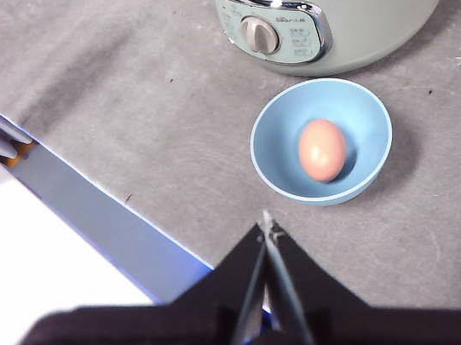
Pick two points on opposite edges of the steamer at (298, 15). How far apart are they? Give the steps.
Actual size: about 21.0 cm
Opposite edges: (217, 15), (430, 15)
Size in pixels = 430 - 217 = 213 px
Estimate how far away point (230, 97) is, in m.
0.447
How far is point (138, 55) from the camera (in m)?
0.522
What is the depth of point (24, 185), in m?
0.474
